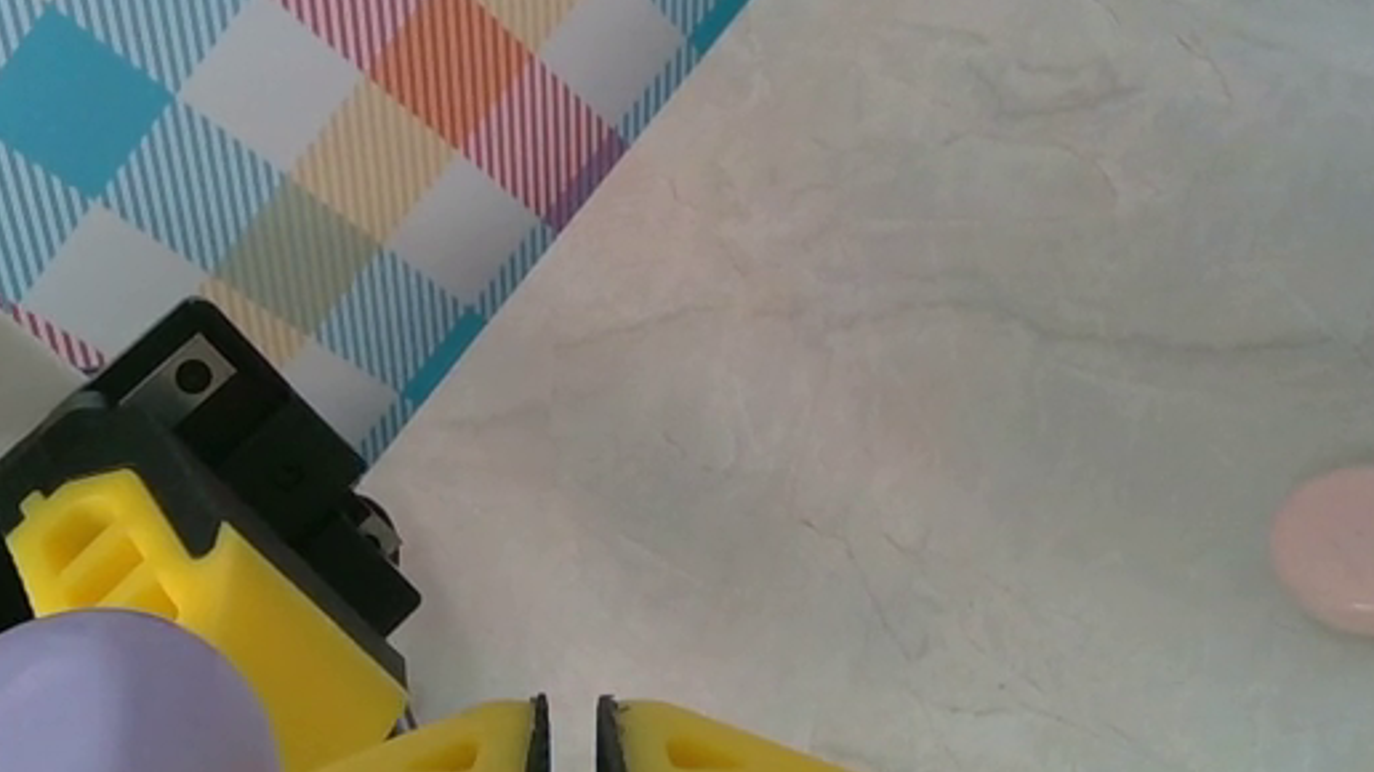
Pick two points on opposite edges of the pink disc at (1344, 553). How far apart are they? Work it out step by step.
True size: about 4.8 cm
Opposite edges: (1344, 467), (1344, 632)
Apparent size = 632 - 467 = 165 px
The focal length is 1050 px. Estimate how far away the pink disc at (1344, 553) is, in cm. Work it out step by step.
Distance = focal length * true size / apparent size = 1050 * 4.8 / 165 = 30.5 cm
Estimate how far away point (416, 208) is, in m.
0.758
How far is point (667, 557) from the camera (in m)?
0.505
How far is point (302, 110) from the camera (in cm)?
69.9
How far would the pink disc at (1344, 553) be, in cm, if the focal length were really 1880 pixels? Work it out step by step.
Distance = focal length * true size / apparent size = 1880 * 4.8 / 165 = 54.7 cm
